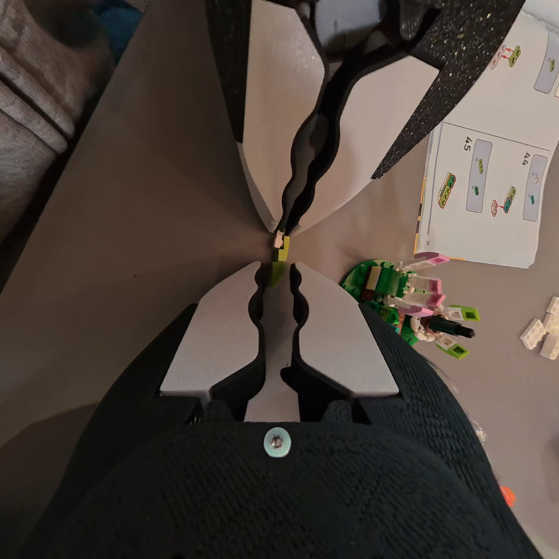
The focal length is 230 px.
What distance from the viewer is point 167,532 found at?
3.9 cm

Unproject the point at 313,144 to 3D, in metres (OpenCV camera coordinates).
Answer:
(0.022, -0.089, 0.154)

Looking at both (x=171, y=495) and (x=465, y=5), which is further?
(x=465, y=5)

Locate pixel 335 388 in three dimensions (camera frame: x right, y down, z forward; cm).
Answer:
(1.5, 3.0, 6.5)

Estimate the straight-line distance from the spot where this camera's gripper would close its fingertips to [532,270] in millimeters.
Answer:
242

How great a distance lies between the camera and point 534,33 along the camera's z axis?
17.2cm

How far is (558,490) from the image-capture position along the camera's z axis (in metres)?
0.25

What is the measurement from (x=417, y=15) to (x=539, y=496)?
0.41 m

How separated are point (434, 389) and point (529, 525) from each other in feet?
1.17

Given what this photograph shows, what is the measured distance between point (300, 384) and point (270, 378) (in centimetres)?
9.4

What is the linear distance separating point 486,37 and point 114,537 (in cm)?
15.4

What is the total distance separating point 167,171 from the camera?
0.14 meters

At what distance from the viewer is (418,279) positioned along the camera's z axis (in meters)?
0.15

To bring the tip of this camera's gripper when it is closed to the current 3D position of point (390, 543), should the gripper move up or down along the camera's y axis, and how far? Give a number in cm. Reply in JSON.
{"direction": "down", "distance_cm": 5.1}

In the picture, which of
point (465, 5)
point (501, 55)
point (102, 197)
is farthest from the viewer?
point (501, 55)

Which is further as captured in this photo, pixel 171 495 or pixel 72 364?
pixel 72 364

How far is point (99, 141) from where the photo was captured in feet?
0.41

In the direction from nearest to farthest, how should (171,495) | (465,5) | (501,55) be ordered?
(171,495) → (465,5) → (501,55)

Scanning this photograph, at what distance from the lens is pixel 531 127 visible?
193 millimetres

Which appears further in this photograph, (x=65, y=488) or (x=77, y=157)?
(x=77, y=157)

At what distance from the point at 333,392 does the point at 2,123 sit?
149 mm

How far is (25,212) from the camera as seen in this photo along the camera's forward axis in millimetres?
124

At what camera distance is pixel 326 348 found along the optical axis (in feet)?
0.25

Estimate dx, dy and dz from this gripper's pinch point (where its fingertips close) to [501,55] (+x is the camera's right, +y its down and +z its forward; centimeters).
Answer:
(16.3, -15.6, 2.7)

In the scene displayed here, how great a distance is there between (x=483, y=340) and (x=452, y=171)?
0.482 feet

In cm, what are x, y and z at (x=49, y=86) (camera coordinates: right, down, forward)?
(-9.6, -8.1, 9.8)

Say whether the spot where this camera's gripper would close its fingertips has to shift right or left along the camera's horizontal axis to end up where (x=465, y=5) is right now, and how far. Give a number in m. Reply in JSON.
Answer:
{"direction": "right", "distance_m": 0.055}
